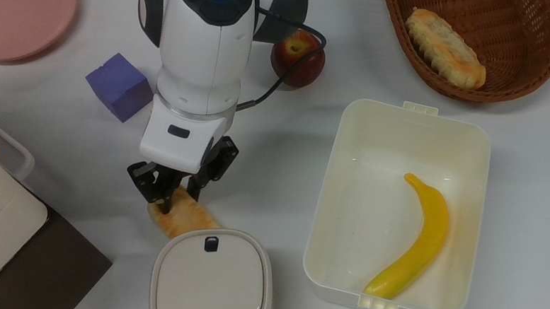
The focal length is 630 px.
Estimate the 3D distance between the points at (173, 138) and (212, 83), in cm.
7.5
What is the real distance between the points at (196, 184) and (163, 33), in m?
0.273
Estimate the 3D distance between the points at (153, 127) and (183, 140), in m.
0.033
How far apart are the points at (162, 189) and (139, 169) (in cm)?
5.8
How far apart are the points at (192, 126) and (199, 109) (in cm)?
2.2
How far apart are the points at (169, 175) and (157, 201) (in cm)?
6.6
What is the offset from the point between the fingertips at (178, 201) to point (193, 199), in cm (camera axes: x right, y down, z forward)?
2.0, -0.3, 0.3
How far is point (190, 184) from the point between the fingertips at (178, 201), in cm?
2.9
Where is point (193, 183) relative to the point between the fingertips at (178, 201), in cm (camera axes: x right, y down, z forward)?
2.4, -2.5, -1.4
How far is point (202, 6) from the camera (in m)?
0.561
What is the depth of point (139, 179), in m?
0.731
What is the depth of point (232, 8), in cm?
57.1
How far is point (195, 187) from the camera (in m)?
0.828
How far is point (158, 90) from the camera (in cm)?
65.1
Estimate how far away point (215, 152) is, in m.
0.728
